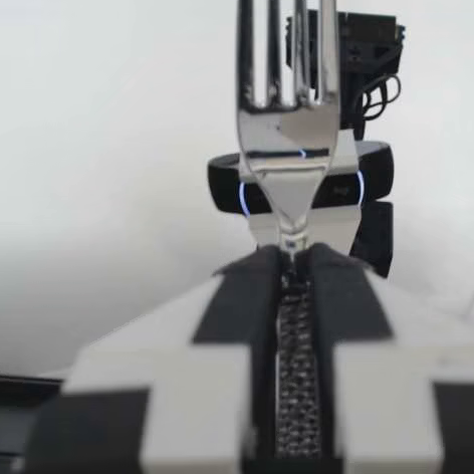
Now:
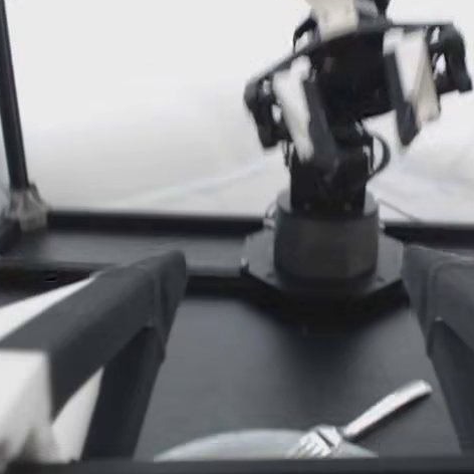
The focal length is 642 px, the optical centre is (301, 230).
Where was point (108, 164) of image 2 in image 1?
[67, 326]
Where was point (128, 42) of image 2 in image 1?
[101, 197]
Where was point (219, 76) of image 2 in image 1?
[198, 236]
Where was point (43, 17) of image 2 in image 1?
[12, 168]
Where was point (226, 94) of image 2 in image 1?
[204, 256]
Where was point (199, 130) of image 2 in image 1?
[171, 292]
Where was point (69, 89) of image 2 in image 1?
[32, 244]
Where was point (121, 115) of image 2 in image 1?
[86, 274]
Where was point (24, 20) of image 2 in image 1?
out of view
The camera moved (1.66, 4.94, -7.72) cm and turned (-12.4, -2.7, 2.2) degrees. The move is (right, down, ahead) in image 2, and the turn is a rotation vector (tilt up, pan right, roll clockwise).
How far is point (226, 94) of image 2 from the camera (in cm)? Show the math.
In image 1: (204, 256)
Lens distortion: small
Without the rotation = (204, 256) rotated by (12.4, 2.7, -2.2) degrees = (232, 119)
Parallax in y = 119 − 94 = 25 px
Pixels from centre = 119 − 230 = -111 px
Depth = (focal length × move down − pixels from centre × move ahead) ÷ parallax = (642 × 4.94 − (-111) × (-7.72)) ÷ 25 = (3171.48 − 856.92) ÷ 25 = 2314.56 ÷ 25 = 92.6 cm
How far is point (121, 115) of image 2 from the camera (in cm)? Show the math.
In image 1: (86, 274)
Lens distortion: small
Without the rotation = (86, 274) rotated by (12.4, 2.7, -2.2) degrees = (117, 142)
Parallax in y = 142 − 115 = 27 px
Pixels from centre = 142 − 230 = -88 px
Depth = (focal length × move down − pixels from centre × move ahead) ÷ parallax = (642 × 4.94 − (-88) × (-7.72)) ÷ 27 = (3171.48 − 679.36) ÷ 27 = 2492.12 ÷ 27 = 92.3 cm
